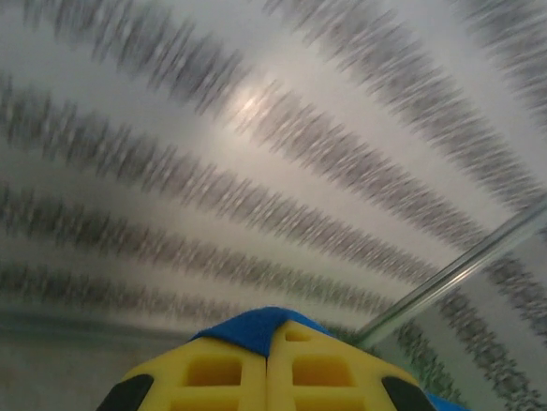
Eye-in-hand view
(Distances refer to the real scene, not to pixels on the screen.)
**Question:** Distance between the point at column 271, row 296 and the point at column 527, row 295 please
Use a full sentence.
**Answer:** Between the point at column 271, row 296 and the point at column 527, row 295, the distance is 526 millimetres.

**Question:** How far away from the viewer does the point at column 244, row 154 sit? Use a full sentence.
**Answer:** Seen from the camera, the point at column 244, row 154 lies at a depth of 488 millimetres.

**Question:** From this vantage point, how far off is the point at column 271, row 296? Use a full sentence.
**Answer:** The z-distance from the camera to the point at column 271, row 296 is 752 millimetres.

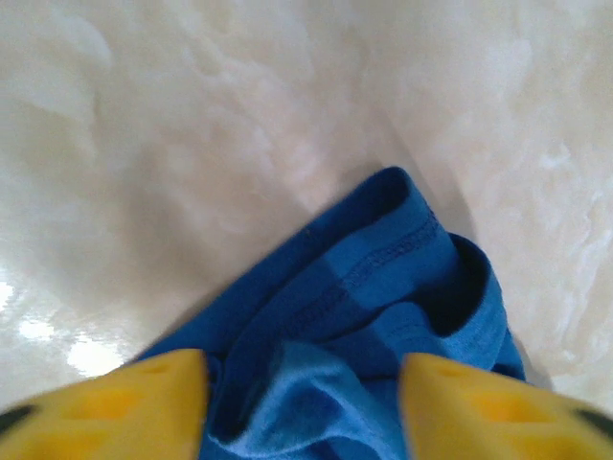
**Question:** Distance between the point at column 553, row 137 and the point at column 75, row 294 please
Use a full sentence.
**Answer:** Between the point at column 553, row 137 and the point at column 75, row 294, the distance is 178 millimetres.

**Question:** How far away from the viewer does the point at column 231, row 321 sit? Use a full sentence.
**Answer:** Seen from the camera, the point at column 231, row 321 lies at a depth of 112 millimetres.

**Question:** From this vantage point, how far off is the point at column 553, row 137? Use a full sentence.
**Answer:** The z-distance from the camera to the point at column 553, row 137 is 150 millimetres.

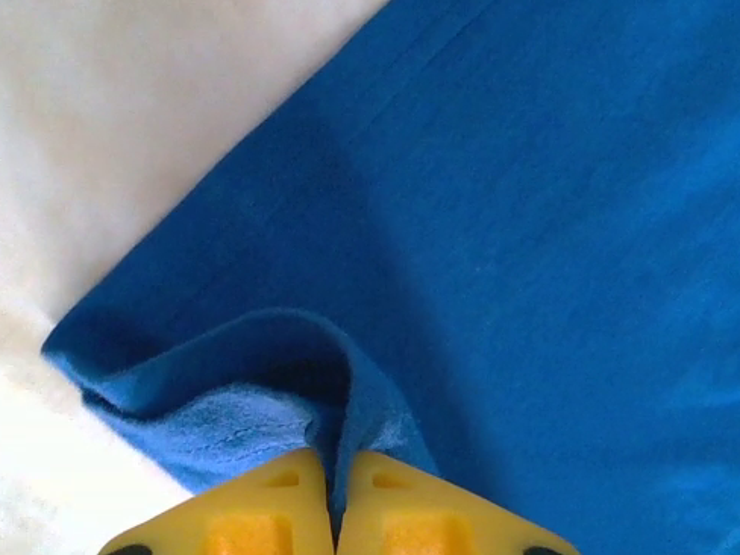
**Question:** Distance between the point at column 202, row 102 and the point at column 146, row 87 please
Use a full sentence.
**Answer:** Between the point at column 202, row 102 and the point at column 146, row 87, the distance is 12 millimetres.

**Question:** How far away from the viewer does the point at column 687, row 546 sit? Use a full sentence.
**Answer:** Seen from the camera, the point at column 687, row 546 lies at a depth of 241 millimetres.

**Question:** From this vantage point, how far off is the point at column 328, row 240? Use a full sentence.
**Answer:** The z-distance from the camera to the point at column 328, row 240 is 152 millimetres.

